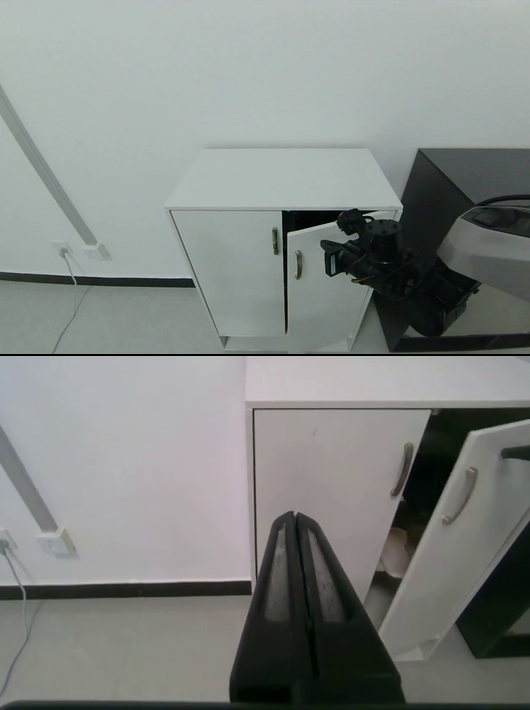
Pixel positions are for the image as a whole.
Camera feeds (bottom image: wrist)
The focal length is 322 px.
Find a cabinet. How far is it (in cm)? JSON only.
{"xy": [337, 494], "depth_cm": 58.9}
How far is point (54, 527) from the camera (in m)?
0.993
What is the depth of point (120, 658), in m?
1.079
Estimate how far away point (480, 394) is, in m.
0.505
